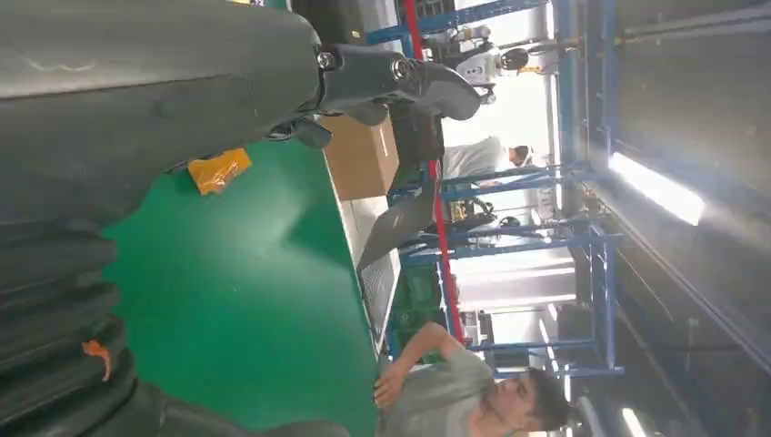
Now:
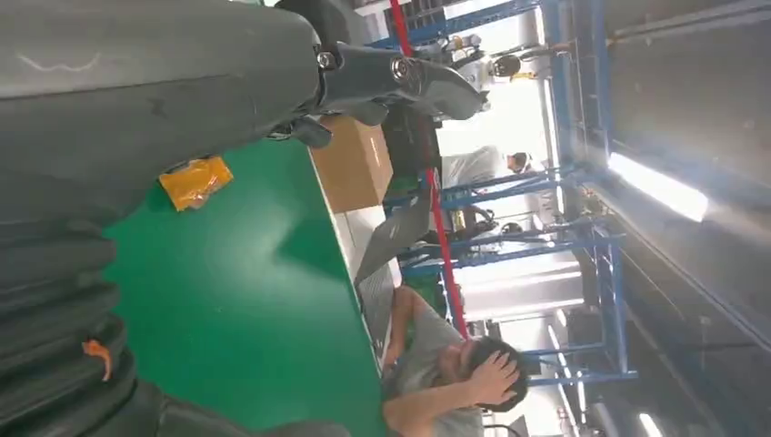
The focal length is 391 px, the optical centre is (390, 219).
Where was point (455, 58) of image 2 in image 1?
[463, 49]
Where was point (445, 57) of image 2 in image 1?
[453, 47]
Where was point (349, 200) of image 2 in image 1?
[356, 189]
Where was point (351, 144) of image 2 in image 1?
[361, 134]
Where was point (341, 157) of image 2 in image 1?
[351, 147]
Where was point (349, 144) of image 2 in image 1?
[360, 134]
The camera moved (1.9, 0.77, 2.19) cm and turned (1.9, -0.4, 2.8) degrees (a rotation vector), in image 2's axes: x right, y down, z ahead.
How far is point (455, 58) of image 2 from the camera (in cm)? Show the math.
Same point in image 1: (463, 49)
Lens distortion: small
With the camera's turn undone = (463, 49) rotated by (-1.9, 0.4, -2.8) degrees = (457, 61)
Parallax in y = 61 - 58 = 3 px, too small to triangulate
Depth ≈ 254.9 cm
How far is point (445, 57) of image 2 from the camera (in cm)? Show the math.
Same point in image 1: (453, 47)
Lens distortion: small
With the camera's turn undone = (453, 47) rotated by (-1.9, 0.4, -2.8) degrees = (447, 59)
Parallax in x = 447 - 445 = 2 px, too small to triangulate
Depth ≈ 257.6 cm
